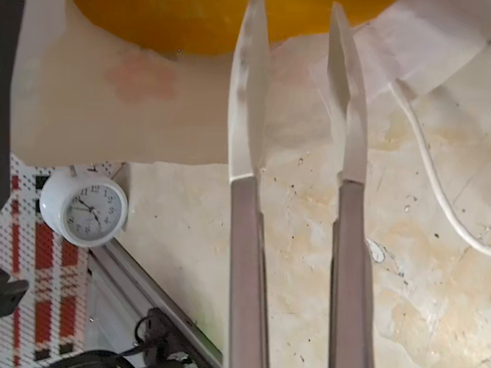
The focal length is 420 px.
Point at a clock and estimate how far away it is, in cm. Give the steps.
Pixel: (82, 200)
Edge pixels: (63, 235), (102, 176)
Apparent size = sqrt((102 - 63)^2 + (235 - 176)^2) = 71 px
Real size: about 7.7 cm
Depth = focal length * real size / apparent size = 420 * 7.7 / 71 = 45.5 cm
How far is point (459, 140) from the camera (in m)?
0.215
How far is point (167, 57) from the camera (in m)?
0.236
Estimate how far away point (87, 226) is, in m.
0.499
